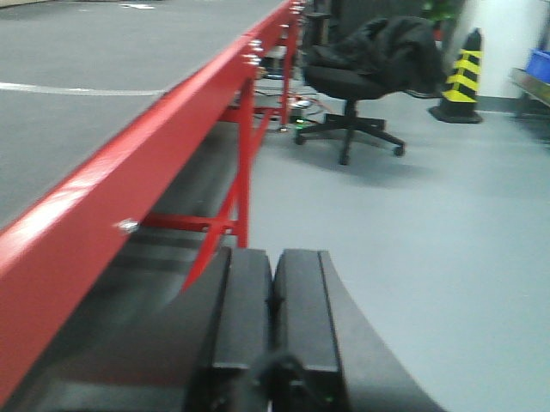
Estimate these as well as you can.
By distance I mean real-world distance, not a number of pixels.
Q1. What distance is there between point <240, 300> and point <363, 193>?
A1. 2.06 m

Q2. how far between point <447, 192> and point <416, 323>
A2. 0.98 m

Q3. Distance of point <496, 281> from the lens?
A3. 1.52 m

Q4. Tell me the distance from the viewpoint to point <416, 42>.
A4. 2.08 m

